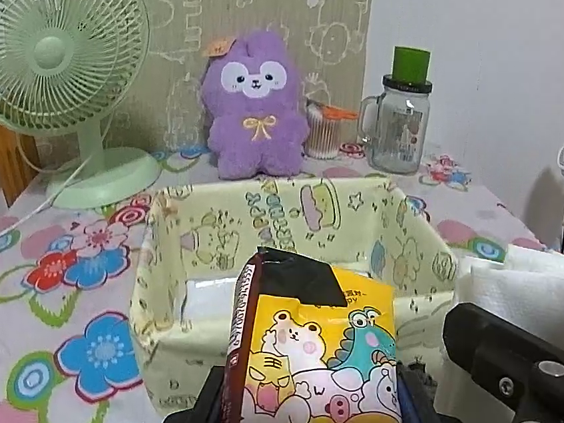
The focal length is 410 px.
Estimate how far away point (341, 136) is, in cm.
61.1
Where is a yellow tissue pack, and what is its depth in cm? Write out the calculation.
Pixel: (316, 392)
Endpoints: (224, 378), (397, 378)
Apparent size = 397 - 224 = 173 px
Physical size ≈ 4.5 cm
Distance from the camera = focal length × physical size / apparent size = 410 × 4.5 / 173 = 10.7 cm
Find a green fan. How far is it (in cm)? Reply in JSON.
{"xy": [60, 72], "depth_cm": 32.9}
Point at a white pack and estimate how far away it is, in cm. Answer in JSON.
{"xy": [546, 299], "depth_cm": 10.1}
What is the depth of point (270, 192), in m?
0.318
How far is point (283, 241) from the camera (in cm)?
34.2
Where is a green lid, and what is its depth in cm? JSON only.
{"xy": [410, 66], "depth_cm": 50.1}
